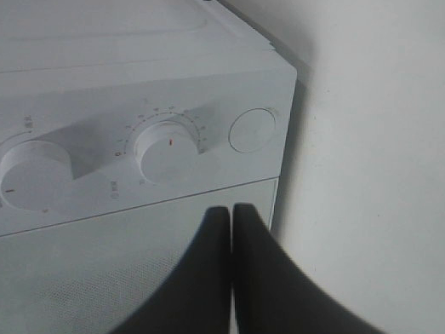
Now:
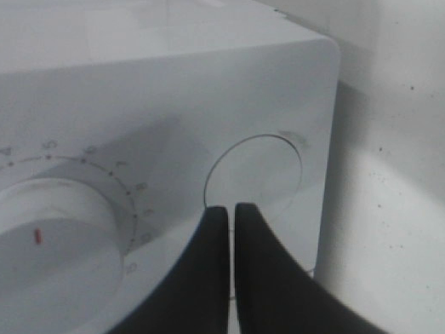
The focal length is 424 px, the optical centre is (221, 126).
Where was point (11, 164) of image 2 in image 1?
[157, 114]
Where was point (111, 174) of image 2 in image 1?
[192, 121]
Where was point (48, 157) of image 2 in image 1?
[170, 112]
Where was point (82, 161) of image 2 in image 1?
[182, 115]
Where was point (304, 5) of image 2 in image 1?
[286, 38]
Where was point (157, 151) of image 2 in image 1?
[212, 113]
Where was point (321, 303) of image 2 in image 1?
on the gripper
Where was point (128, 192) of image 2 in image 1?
[198, 130]
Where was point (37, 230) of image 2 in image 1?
[170, 140]
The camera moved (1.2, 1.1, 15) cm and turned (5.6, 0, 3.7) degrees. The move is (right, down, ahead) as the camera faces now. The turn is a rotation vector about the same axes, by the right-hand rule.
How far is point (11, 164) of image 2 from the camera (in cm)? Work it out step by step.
Same point in image 1: (157, 114)
Lens distortion: small
Corrected for the turn = (157, 114) rotated by (-5.6, 0, -3.7) degrees = (158, 160)
Disparity in x = 158 - 11 = 147 px
Pixels from centre = 158 - 221 = -63 px
Depth = (focal length · move right - pixels from centre · move ahead) / disparity = (424 · 1.2 - (-63) · 15) / 147 = (508.8 - (-945)) / 147 = 1453.8 / 147 = 9.9 cm
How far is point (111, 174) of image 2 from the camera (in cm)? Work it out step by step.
Same point in image 1: (192, 121)
Lens distortion: small
Corrected for the turn = (192, 121) rotated by (-5.6, 0, -3.7) degrees = (193, 164)
Disparity in x = 193 - 111 = 82 px
Pixels from centre = 193 - 221 = -28 px
Depth = (focal length · move right - pixels from centre · move ahead) / disparity = (424 · 1.2 - (-28) · 15) / 82 = (508.8 - (-420)) / 82 = 928.8 / 82 = 11.3 cm
